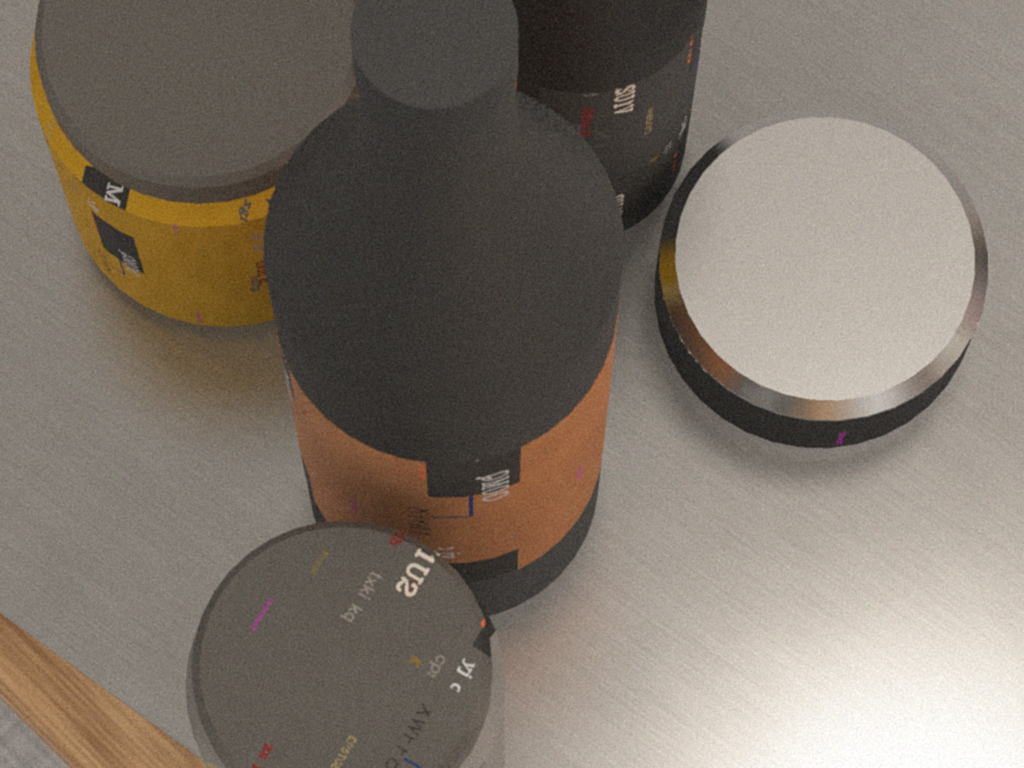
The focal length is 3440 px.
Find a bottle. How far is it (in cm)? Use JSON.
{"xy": [449, 300], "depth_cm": 68.5}
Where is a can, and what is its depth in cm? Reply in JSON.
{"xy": [819, 278], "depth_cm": 88.1}
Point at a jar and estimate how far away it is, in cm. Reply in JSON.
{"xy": [184, 135], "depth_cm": 81.8}
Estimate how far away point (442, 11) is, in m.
0.615
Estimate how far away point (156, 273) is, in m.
0.874
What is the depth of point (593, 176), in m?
0.717
